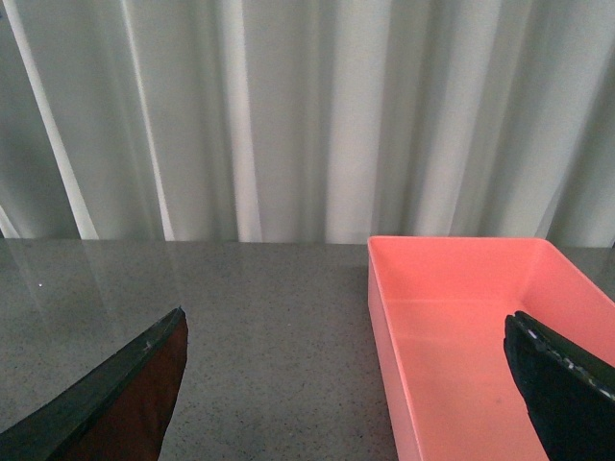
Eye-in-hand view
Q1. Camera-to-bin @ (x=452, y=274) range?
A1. around 21.3 in

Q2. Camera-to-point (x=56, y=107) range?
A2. around 22.9 in

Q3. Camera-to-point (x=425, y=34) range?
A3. around 21.9 in

